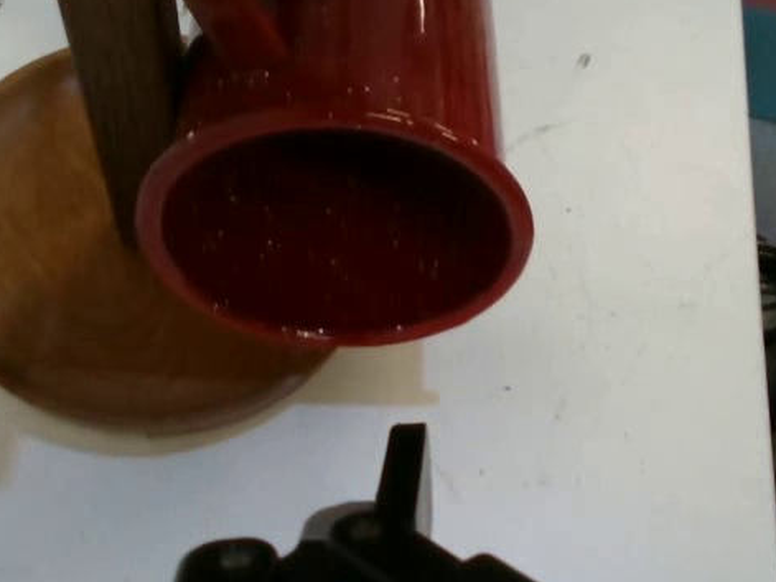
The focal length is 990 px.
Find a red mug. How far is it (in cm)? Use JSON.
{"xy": [331, 201], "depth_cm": 31.6}
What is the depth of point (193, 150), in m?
0.225
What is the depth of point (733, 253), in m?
0.377
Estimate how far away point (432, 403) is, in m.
0.332
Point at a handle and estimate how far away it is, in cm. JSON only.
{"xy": [241, 28], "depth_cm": 22.5}
